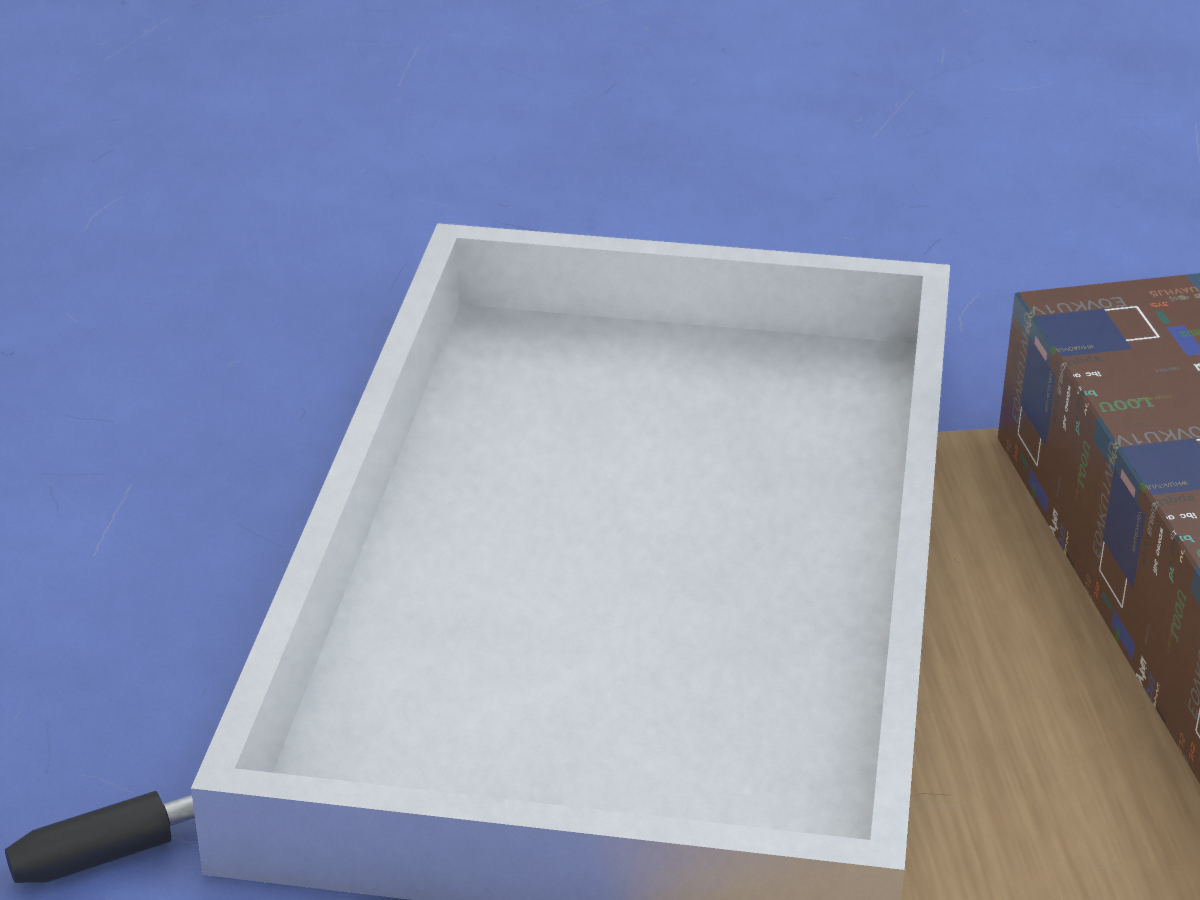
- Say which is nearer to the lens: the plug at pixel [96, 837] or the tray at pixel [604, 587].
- The plug
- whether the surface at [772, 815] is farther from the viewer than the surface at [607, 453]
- No
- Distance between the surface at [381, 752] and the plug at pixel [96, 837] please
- 7.2cm
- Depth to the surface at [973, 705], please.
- 58.8cm
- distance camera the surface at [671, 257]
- 71.6cm
